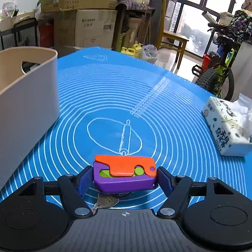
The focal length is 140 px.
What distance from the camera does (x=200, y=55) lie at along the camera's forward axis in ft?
7.955

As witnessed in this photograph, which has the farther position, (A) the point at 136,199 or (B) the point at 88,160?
(B) the point at 88,160

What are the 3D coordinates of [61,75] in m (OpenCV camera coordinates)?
(-0.176, -0.141, 0.353)

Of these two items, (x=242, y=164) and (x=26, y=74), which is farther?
(x=242, y=164)

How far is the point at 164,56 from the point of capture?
6.666 ft

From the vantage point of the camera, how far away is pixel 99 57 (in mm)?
462

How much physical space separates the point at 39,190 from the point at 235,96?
4.858ft

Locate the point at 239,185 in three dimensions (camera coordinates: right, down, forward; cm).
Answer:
(22.1, 11.0, 19.8)

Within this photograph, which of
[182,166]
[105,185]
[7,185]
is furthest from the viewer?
[182,166]

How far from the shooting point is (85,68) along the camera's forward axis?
39.1cm

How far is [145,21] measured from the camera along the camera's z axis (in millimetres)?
1415

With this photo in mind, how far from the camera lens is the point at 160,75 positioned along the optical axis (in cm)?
42.0

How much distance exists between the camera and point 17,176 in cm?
15.8

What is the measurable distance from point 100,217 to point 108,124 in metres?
0.208

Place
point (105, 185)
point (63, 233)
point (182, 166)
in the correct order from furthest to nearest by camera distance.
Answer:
point (182, 166) > point (105, 185) > point (63, 233)

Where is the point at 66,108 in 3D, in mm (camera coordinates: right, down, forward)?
(-115, -35, 267)

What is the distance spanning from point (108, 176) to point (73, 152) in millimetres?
103

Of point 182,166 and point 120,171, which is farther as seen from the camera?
point 182,166

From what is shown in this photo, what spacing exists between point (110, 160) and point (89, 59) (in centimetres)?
41.2

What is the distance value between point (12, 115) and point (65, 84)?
22.2cm

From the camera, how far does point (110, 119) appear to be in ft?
0.864

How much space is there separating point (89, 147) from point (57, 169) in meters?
0.061

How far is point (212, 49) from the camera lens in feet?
7.199
